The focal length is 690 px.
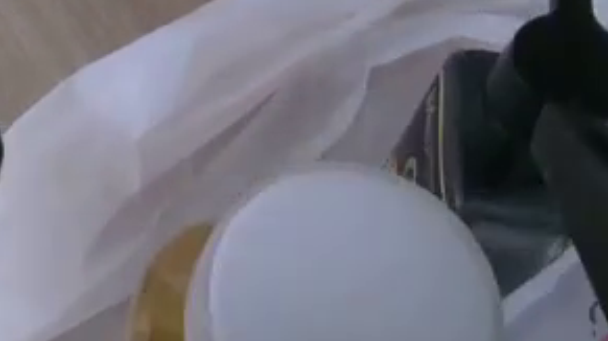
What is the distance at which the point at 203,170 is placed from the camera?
0.266m

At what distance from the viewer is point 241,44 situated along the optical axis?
10.61 inches

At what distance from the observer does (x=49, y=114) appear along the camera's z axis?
232 millimetres

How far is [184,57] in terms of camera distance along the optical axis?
0.849 feet

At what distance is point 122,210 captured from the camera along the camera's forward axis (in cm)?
25.4

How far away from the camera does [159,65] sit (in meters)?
0.254

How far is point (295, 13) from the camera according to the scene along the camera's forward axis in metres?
0.277

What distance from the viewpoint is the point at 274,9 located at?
27.5 cm

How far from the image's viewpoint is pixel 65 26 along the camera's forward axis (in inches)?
11.42
